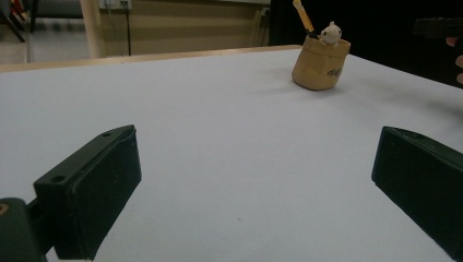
[INFO] the tan pot width: 7.4 cm
[INFO] camera range to the tan pot: 37.7 cm
